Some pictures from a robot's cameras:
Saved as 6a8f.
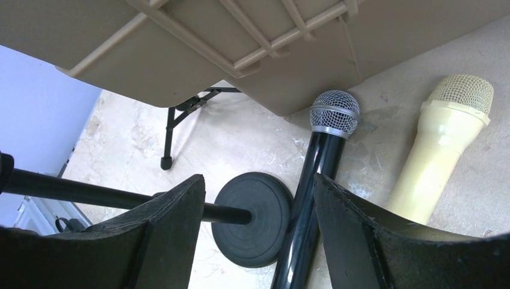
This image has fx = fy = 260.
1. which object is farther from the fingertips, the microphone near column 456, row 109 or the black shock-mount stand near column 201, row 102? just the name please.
black shock-mount stand
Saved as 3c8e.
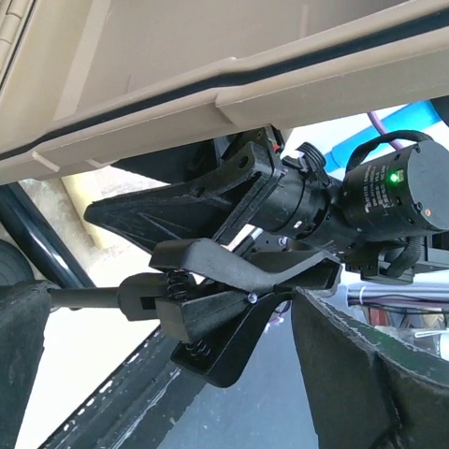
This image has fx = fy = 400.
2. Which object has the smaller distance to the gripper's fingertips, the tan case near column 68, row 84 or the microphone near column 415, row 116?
tan case
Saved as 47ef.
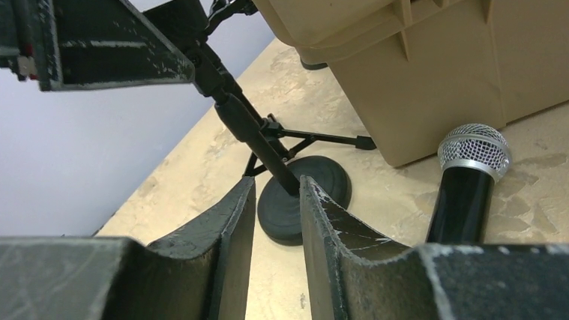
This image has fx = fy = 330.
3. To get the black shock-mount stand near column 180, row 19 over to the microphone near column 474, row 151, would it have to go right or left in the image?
right
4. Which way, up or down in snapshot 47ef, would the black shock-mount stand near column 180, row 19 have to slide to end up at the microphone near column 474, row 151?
down
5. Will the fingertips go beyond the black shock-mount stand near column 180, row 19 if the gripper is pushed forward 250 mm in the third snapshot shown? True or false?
True
